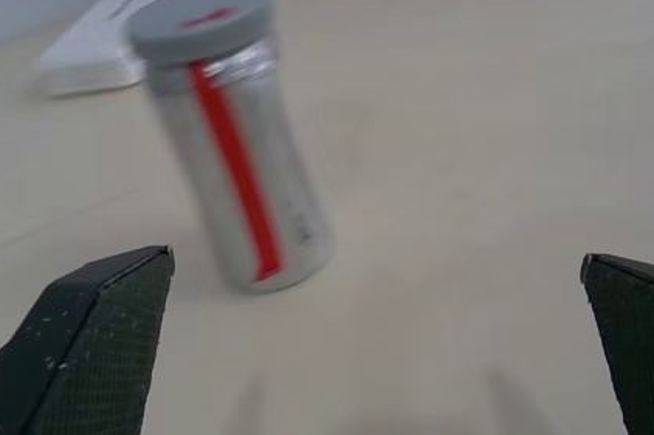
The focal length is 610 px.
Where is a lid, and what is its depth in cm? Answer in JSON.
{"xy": [211, 20], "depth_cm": 19.6}
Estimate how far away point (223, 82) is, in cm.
20.1
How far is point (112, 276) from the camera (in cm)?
8.0
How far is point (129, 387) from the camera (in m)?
0.082
